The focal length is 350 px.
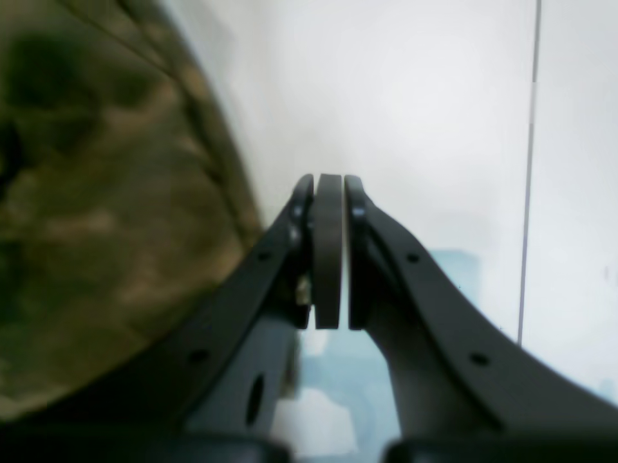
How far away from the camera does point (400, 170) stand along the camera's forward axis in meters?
0.156

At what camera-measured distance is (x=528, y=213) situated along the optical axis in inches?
5.56

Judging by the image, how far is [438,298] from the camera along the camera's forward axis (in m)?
0.068

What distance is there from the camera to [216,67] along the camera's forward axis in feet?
0.587

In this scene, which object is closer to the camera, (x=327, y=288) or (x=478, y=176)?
(x=327, y=288)

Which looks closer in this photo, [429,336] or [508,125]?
[429,336]

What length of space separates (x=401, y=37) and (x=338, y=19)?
30 mm

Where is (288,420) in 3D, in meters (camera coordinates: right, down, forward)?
(-0.011, 0.105, 0.196)

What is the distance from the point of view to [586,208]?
13.4 centimetres

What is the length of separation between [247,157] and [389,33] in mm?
85

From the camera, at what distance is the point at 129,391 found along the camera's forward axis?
5.2 cm

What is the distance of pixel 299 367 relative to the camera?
7.43 inches

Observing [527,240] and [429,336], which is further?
[527,240]

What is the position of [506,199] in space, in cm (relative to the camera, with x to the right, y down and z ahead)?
(8.4, -1.4, 14.3)

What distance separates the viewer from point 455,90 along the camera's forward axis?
14.4 centimetres

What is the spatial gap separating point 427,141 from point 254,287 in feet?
0.365

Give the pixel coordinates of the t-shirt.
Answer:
(85,225)

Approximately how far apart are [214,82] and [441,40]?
0.358 ft
